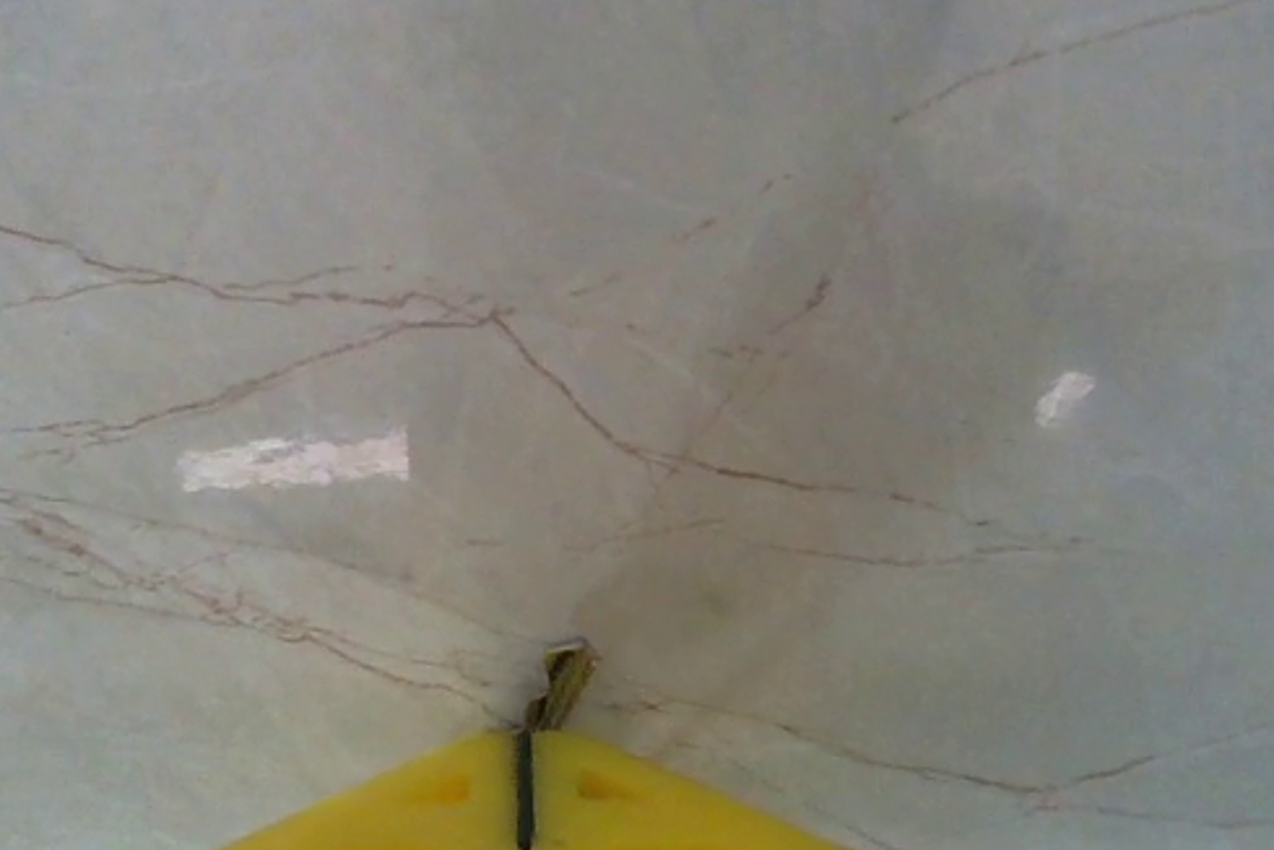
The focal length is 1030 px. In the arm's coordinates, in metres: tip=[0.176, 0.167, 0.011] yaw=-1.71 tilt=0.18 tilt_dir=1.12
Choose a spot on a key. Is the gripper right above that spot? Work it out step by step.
Key: pixel (565, 687)
Spot straight below the gripper: (531, 756)
Offset right in the image: about 0.004 m
Offset up in the image: about 0.010 m
Image right, in the arm's axes = (cos(yaw), sin(yaw)) = (cos(-1.71), sin(-1.71)) = (-0.139, -0.990)
Image up, in the arm's axes = (-sin(yaw), cos(yaw)) = (0.990, -0.139)
Move = offset right * image right + offset up * image up = 0.004 * (-0.139, -0.990) + 0.010 * (0.990, -0.139) = (0.009, -0.005) m
New position = tip + move = (0.176, 0.167) + (0.009, -0.005) = (0.185, 0.162) m
Distance to move = sqrt(0.009^2 + (-0.005)^2) = 0.010 m
Lined up (within 0.02 m)? 0.010 < 0.02, so yes
